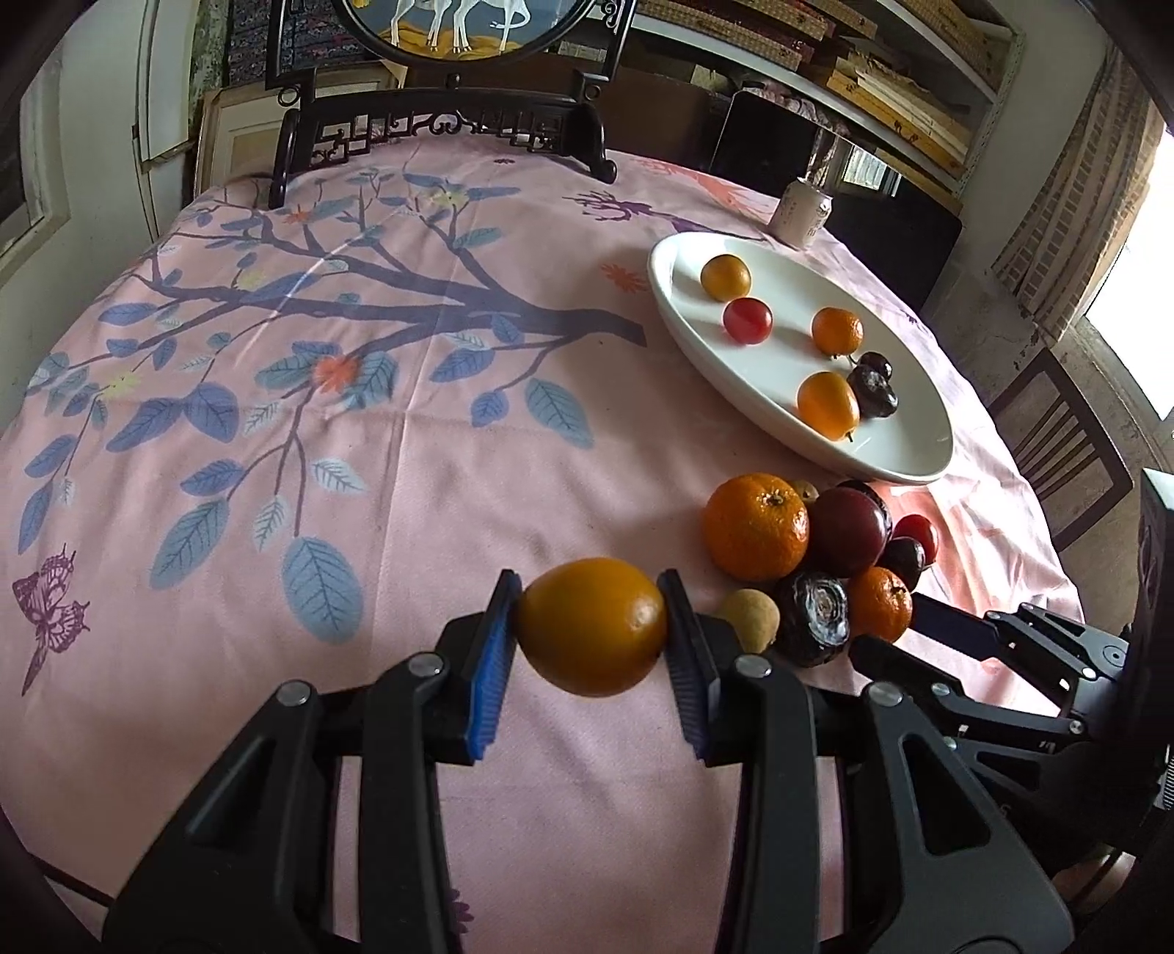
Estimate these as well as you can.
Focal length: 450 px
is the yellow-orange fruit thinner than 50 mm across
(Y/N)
Y
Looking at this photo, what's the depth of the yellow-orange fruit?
Relative to the camera, the yellow-orange fruit sits at a depth of 93 mm.
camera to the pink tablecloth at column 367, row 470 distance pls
The pink tablecloth is at a depth of 165 mm.
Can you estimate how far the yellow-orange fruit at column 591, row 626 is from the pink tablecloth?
The straight-line distance between the pink tablecloth and the yellow-orange fruit is 118 mm.
